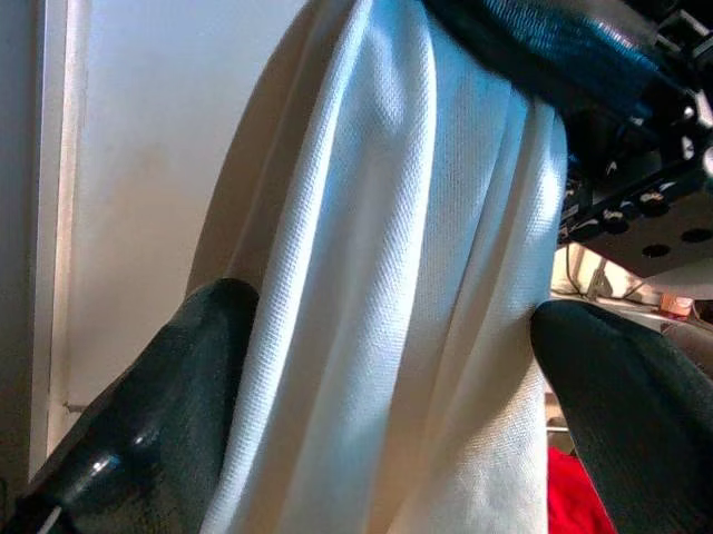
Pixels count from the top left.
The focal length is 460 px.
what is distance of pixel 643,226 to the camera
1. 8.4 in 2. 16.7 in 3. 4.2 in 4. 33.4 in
3.
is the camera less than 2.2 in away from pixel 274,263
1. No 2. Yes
1.
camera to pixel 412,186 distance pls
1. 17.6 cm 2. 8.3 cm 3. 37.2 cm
2.
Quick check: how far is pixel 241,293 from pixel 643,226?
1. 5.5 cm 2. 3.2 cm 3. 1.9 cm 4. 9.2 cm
4.
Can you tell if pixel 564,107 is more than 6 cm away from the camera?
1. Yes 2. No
1.
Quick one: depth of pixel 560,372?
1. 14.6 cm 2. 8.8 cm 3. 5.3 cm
2.
